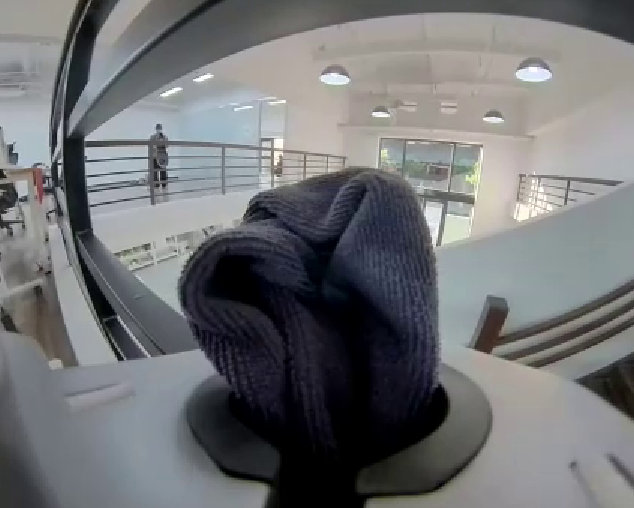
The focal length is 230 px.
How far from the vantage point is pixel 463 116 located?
365.1 centimetres

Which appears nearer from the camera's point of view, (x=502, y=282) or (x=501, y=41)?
(x=502, y=282)

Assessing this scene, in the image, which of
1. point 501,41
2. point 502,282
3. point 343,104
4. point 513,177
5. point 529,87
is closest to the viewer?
point 502,282

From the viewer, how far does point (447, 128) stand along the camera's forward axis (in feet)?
12.995

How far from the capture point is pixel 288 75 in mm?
3225

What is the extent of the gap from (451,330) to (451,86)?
476.1 cm

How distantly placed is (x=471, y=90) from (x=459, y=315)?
188.58 inches

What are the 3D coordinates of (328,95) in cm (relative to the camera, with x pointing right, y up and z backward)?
(19.0, 356.1, -431.8)

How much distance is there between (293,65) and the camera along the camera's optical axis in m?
3.170

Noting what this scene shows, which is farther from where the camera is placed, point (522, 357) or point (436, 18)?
point (436, 18)

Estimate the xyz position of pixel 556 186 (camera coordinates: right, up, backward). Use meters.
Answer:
(3.755, 0.942, -2.273)

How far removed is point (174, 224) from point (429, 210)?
5422 millimetres

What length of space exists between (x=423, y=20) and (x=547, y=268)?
348.0 centimetres

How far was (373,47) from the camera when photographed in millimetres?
2758

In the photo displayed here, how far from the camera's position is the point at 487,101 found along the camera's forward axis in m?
3.238

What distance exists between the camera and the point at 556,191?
2.291 m

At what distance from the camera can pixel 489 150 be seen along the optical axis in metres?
3.840

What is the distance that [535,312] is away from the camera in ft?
3.034

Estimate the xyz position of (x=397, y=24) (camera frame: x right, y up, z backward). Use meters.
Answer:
(1.080, 3.293, -2.119)

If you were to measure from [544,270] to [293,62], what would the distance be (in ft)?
14.744

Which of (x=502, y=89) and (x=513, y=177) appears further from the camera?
(x=513, y=177)

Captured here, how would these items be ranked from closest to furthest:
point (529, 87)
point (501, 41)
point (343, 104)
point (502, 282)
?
point (502, 282), point (501, 41), point (529, 87), point (343, 104)

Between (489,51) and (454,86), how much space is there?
133.5 cm
